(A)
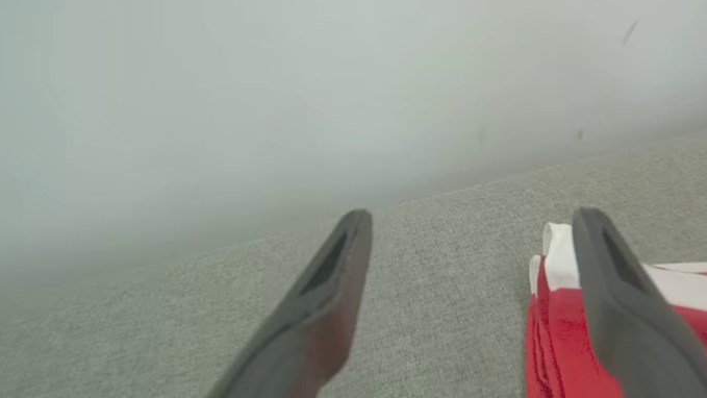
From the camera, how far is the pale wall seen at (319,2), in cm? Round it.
32
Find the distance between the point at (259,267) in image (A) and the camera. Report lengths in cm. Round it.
26
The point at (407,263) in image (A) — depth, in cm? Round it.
24
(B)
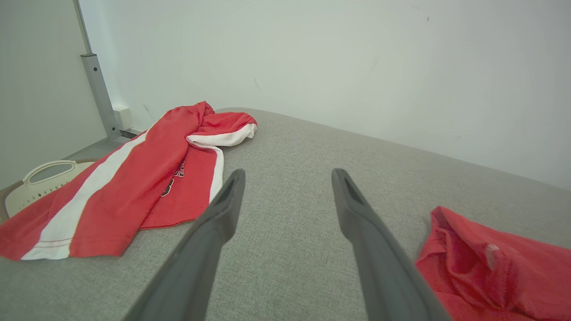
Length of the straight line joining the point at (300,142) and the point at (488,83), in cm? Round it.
49
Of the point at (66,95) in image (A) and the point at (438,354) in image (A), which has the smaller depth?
point at (438,354) in image (A)
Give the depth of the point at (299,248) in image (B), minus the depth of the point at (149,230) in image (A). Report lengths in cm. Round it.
-20
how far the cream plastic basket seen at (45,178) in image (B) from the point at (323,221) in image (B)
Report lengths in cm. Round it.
74
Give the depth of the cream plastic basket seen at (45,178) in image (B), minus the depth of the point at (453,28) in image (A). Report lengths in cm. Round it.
20
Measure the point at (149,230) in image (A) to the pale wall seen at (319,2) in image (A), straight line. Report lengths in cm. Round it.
21
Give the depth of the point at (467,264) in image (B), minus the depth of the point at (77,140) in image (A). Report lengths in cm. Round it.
-16
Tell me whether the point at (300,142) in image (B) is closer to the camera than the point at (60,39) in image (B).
yes
